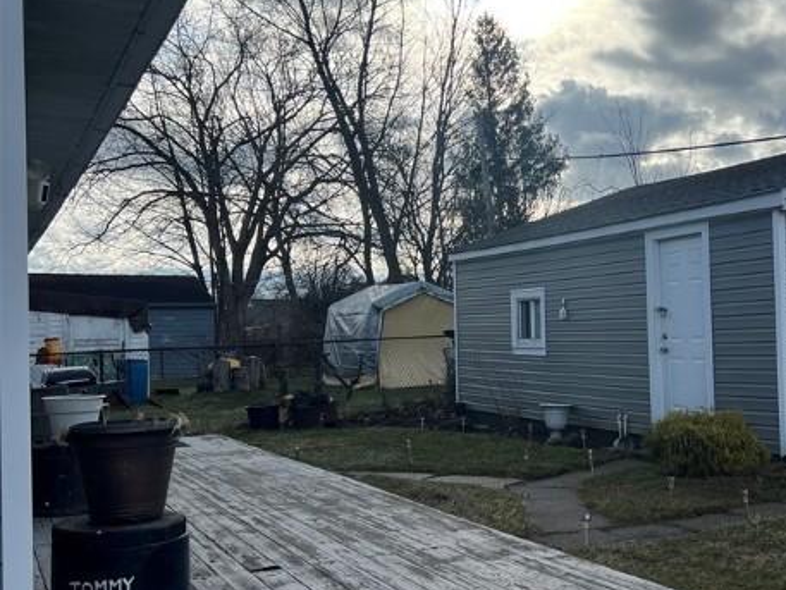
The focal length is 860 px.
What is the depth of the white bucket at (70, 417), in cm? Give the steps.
Opposite edges: (43, 404), (106, 404)
Physical span ≈ 33.2 cm
Span in the image = 106 - 43 = 63 px
Depth = focal length · physical span / span in the image = 860 · 33.2 / 63 = 453.2 cm
